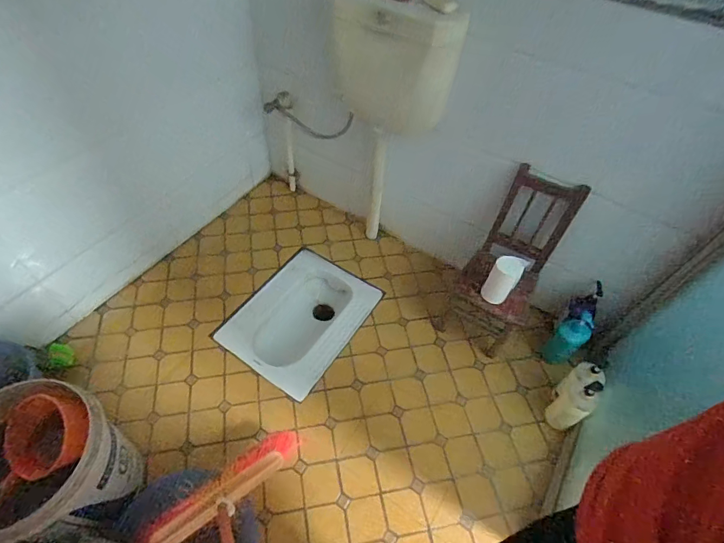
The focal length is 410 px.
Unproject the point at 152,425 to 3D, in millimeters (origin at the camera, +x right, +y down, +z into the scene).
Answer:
(-651, 477, 1237)

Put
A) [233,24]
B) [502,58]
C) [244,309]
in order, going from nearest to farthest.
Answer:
[502,58]
[233,24]
[244,309]

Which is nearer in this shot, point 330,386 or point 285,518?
point 285,518

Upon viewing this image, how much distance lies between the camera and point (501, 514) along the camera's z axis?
1.153 metres

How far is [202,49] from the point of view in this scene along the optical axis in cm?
140.0

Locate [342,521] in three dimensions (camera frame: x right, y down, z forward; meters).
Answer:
(-0.055, 0.686, 1.120)

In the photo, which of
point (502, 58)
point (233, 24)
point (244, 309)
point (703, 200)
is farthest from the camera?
point (244, 309)

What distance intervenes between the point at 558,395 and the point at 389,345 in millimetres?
572

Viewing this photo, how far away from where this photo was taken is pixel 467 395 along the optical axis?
4.526ft

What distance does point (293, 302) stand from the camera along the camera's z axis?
1650mm

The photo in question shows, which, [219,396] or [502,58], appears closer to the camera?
[502,58]

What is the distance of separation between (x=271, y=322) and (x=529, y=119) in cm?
113.2

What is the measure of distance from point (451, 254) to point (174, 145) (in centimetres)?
125.9

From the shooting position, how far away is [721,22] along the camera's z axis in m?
0.875

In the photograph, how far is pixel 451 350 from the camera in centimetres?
148.6

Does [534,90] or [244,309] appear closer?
[534,90]

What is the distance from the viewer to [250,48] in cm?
139.5

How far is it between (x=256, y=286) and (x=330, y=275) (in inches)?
11.80

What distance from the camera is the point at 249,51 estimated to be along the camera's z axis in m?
1.402

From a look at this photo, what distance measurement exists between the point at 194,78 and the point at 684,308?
5.697 ft

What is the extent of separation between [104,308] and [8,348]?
1.077 feet

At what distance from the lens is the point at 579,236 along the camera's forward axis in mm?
1309

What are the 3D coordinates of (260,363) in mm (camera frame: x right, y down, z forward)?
(-352, 318, 1393)
